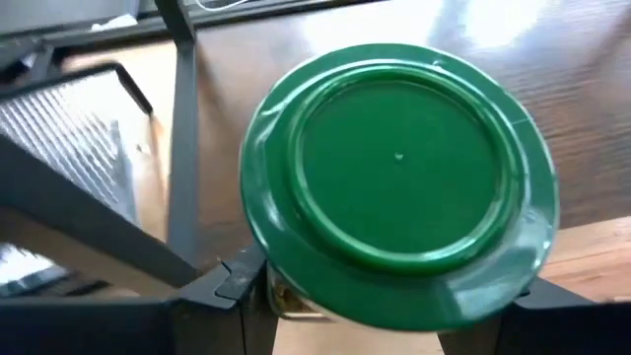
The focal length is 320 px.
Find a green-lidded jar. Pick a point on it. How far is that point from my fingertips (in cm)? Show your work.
Where the fingertips would meet: pixel (347, 236), depth ≈ 11.0 cm
Green-lidded jar: pixel (400, 182), depth ≈ 6.2 cm
Forward = object depth − fingertip depth = 6.2 − 11.0 = -4.8 cm
Right of the fingertips ≈ 0.6 cm
Down from the fingertips ≈ -1.9 cm
Distance = √(forward² + right² + down²) = √((-4.8)² + 0.6² + (-1.9)²) = 5.2 cm
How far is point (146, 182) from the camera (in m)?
0.304
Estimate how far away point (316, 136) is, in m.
0.066
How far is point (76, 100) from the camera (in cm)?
27.5
